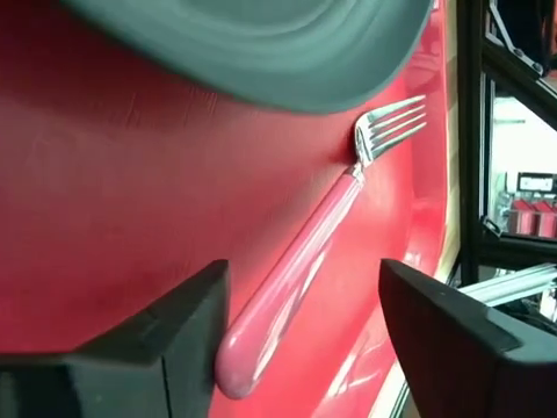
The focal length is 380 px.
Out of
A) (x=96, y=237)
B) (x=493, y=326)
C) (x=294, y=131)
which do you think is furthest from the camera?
(x=294, y=131)

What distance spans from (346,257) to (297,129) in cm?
7.8

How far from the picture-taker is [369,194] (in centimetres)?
20.8

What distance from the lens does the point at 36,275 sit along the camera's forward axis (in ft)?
0.260

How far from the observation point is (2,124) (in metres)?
0.072

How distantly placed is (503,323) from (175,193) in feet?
0.275

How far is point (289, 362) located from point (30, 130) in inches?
5.27

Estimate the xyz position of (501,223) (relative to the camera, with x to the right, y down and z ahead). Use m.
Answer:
(0.263, 0.017, 0.441)

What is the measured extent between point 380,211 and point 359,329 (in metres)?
0.070

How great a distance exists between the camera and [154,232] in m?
0.102

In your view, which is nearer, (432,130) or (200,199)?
(200,199)

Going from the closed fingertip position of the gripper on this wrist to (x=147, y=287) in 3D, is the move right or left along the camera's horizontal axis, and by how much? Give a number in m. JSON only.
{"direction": "left", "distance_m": 0.045}

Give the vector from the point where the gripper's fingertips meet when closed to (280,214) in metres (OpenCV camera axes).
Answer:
(-0.008, -0.018, 0.037)

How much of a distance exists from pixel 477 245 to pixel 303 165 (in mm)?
367

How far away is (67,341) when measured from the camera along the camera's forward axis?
0.282 ft

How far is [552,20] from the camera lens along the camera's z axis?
1223 millimetres

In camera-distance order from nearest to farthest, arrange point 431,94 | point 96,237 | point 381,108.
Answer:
point 96,237 → point 381,108 → point 431,94

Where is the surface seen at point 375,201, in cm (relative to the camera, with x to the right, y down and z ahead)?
(5.5, -0.4, 21.5)

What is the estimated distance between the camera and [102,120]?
8.8cm

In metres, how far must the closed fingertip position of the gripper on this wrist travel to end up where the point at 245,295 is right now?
0.035

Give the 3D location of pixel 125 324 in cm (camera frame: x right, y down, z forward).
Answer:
(-2.7, 2.0, 6.6)

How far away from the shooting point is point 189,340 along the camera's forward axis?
2.71 inches

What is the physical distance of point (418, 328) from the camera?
0.084m

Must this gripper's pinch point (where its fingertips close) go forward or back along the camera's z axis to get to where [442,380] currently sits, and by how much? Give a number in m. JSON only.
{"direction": "back", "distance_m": 0.034}

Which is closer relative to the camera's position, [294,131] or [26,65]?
[26,65]

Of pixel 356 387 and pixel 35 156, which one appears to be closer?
pixel 35 156

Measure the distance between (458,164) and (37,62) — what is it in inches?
16.05
